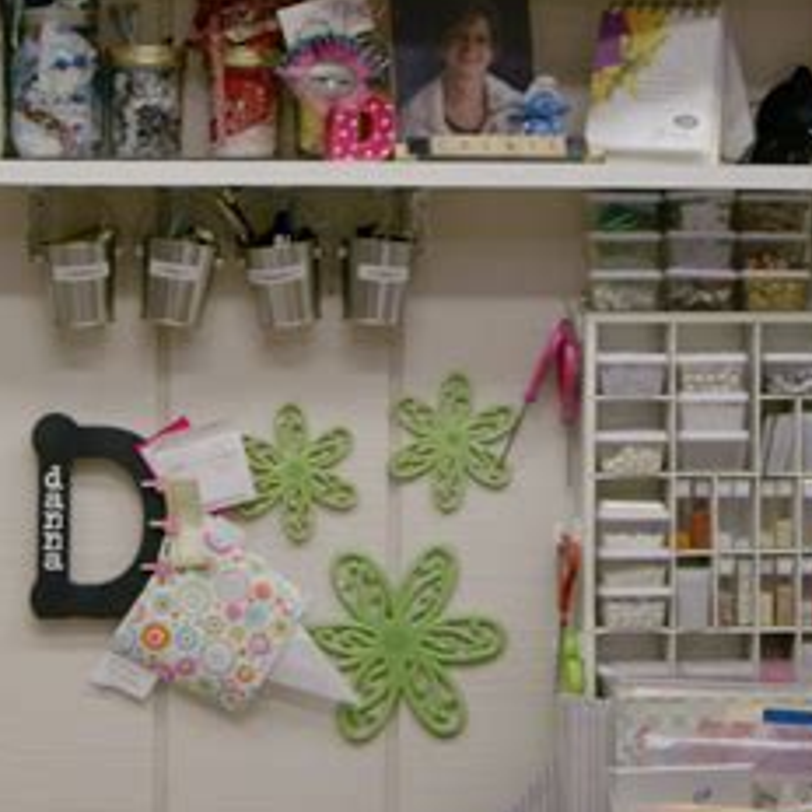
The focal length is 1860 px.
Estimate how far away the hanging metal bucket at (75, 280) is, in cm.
218.6
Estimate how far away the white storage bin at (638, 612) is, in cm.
222.3
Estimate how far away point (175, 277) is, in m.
2.191
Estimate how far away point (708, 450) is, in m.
2.250
